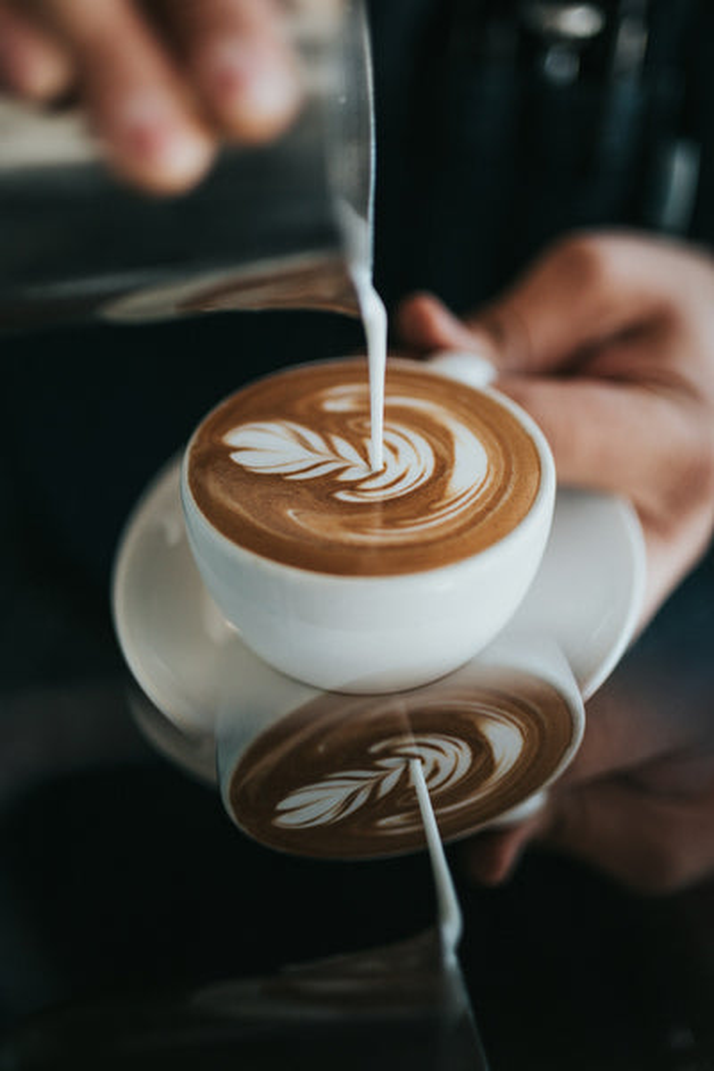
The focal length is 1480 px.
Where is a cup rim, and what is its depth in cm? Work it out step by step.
Location: (384, 577)
Endpoints: (184, 506), (556, 477)
Apparent span = sqrt((556 - 184)^2 + (506 - 477)^2) = 373 px
Physical span ≈ 9.8 cm
Depth = focal length * physical span / apparent span = 1480 * 9.8 / 373 = 38.9 cm
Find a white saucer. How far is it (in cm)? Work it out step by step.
Location: (209, 648)
Endpoints: (120, 638), (641, 581)
Apparent span = sqrt((641 - 120)^2 + (638 - 581)^2) = 524 px
Physical span ≈ 14.8 cm
Depth = focal length * physical span / apparent span = 1480 * 14.8 / 524 = 41.8 cm
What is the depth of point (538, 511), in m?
0.384
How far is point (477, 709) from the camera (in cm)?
38.5
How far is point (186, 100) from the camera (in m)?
0.318
